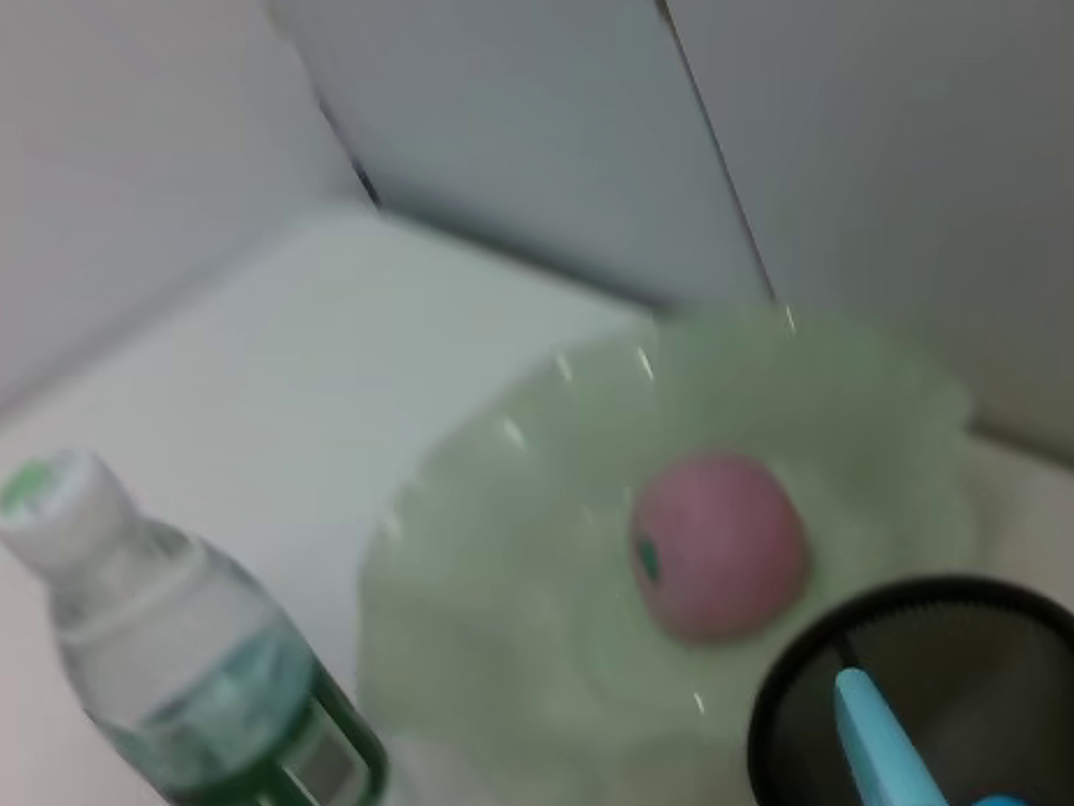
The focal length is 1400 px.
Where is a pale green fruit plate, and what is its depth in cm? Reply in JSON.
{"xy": [510, 645], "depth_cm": 49.2}
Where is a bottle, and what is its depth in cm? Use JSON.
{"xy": [195, 675], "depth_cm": 38.3}
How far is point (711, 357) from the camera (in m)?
0.521
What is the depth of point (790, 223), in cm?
53.2
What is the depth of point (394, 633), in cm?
47.3
